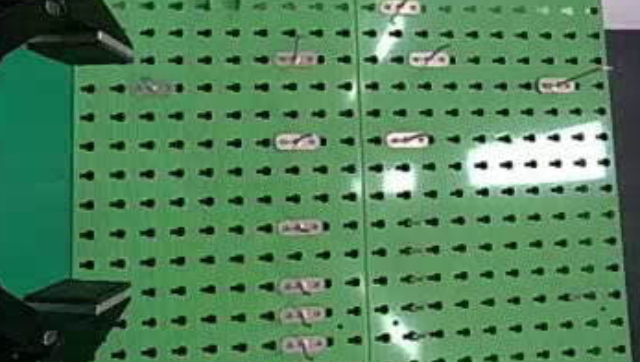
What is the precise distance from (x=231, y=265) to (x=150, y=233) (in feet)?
0.502

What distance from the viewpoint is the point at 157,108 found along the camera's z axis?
67.5 cm

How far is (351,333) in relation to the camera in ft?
2.344

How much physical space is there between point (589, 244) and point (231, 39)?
77.8 cm

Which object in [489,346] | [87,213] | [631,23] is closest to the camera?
[87,213]

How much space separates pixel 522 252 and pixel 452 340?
210 mm

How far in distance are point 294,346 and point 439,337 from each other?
268 mm

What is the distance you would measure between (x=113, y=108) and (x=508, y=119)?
0.715 meters

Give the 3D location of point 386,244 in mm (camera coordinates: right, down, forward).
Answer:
(118, 113, 719)

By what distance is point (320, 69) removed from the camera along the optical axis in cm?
71.7

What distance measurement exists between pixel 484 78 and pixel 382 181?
28.1 centimetres

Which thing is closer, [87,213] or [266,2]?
[87,213]

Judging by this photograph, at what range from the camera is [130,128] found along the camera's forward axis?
0.667 m

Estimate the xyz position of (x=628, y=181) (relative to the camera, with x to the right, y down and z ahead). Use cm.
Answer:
(108.4, 0.2, 142.7)

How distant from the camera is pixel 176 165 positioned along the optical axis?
673 millimetres

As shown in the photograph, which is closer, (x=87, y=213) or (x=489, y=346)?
(x=87, y=213)

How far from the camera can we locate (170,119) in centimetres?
67.6

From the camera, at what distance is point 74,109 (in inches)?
25.91

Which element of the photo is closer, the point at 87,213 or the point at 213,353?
the point at 87,213

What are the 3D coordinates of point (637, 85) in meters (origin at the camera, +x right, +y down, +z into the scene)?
(1.138, -0.342, 1.446)

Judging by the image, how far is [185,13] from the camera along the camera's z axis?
689mm

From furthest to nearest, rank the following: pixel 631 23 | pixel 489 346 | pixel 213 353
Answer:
pixel 631 23 → pixel 489 346 → pixel 213 353

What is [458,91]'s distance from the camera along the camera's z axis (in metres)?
0.748
